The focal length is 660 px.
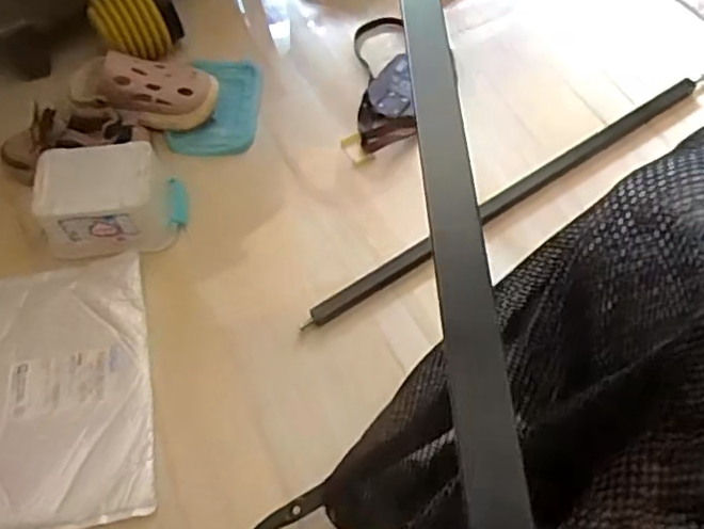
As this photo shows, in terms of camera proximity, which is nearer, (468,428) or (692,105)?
(468,428)

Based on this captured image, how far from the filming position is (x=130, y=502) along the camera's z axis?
72.6 centimetres

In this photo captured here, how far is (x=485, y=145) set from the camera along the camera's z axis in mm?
941

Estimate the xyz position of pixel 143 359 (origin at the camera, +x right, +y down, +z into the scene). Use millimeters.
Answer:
(-256, 117, 813)

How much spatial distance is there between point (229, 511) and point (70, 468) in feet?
0.629

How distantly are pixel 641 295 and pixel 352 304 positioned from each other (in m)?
0.550

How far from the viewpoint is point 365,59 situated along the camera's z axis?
41.06 inches

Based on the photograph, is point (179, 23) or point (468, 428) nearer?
point (468, 428)

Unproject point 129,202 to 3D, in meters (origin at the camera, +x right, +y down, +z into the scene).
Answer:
(-0.274, -0.077, 0.818)

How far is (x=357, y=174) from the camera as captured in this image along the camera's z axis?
95.1 centimetres

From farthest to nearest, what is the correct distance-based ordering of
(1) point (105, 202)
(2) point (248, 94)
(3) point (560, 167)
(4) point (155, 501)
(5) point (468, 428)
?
(2) point (248, 94)
(3) point (560, 167)
(1) point (105, 202)
(4) point (155, 501)
(5) point (468, 428)

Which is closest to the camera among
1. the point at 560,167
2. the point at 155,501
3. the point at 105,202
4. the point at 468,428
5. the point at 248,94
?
the point at 468,428

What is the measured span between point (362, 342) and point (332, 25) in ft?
1.861

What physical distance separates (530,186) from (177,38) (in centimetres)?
60.5

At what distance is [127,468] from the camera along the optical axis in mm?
746

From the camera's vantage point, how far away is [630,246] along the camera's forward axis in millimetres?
303

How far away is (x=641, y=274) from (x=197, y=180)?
74.2 cm

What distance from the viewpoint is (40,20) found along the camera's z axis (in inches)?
39.24

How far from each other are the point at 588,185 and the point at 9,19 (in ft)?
2.823

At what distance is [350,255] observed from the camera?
0.868m

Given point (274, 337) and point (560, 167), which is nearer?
point (274, 337)

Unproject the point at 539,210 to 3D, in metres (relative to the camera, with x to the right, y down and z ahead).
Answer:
(0.249, -0.072, 0.882)

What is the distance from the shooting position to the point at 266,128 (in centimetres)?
98.0
